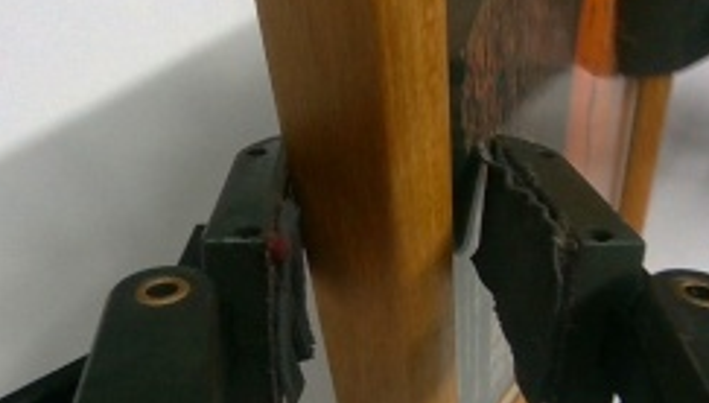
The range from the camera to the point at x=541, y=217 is 79 mm.
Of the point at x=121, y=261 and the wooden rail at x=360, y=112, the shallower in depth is the wooden rail at x=360, y=112.
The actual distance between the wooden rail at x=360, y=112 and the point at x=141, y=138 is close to 143 mm.
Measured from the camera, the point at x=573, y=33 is 122 mm away.
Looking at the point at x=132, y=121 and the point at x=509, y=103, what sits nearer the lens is the point at x=509, y=103.
